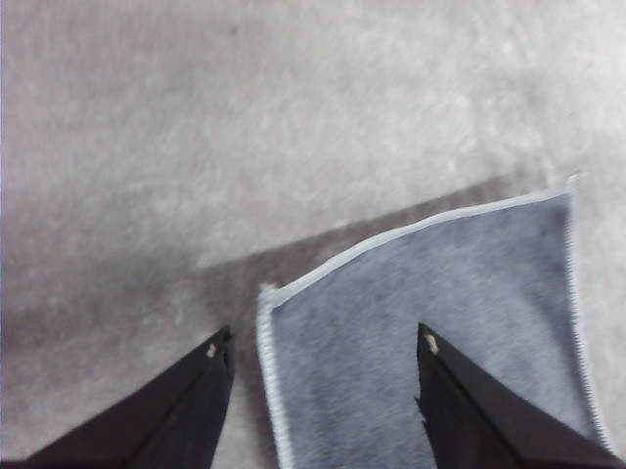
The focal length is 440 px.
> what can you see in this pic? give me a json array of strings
["cloth", "gripper fingers", "flat surface"]
> I'd like the distance from the camera to the spot at (460, 416). Answer in a sentence.
Along the camera's viewing axis, the spot at (460, 416) is 90mm out.
> Estimate the distance from the camera to the spot at (168, 80). Answer in a sentence.
Seen from the camera, the spot at (168, 80) lies at a depth of 185mm.
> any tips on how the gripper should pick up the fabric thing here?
pinch it gently by a raised edge or corner so it lifts without slipping.
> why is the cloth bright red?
it isn't red, it's a bluish grey with a lighter edge.
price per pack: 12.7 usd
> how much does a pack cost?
12.7 usd
> Camera distance of the spot at (570, 81)? Answer in a sentence.
In camera coordinates, the spot at (570, 81) has a depth of 454mm.
